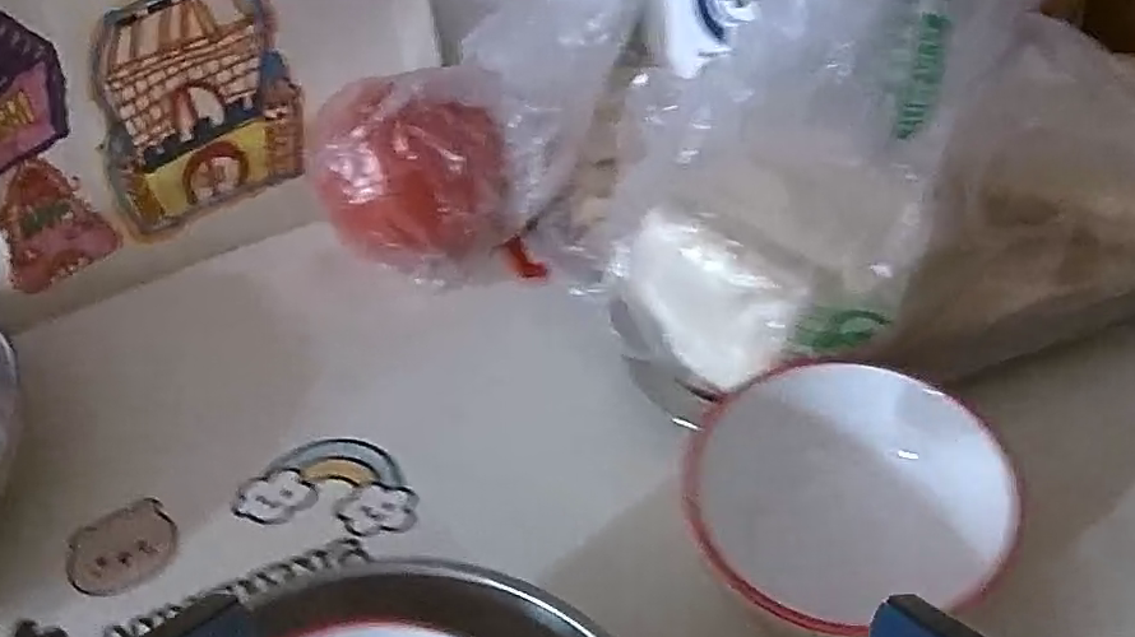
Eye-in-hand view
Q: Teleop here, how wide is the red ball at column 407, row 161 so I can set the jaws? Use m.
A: 0.070 m
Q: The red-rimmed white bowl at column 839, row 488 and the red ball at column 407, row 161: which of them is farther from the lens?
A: the red ball
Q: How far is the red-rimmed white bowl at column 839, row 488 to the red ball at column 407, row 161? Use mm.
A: 177 mm
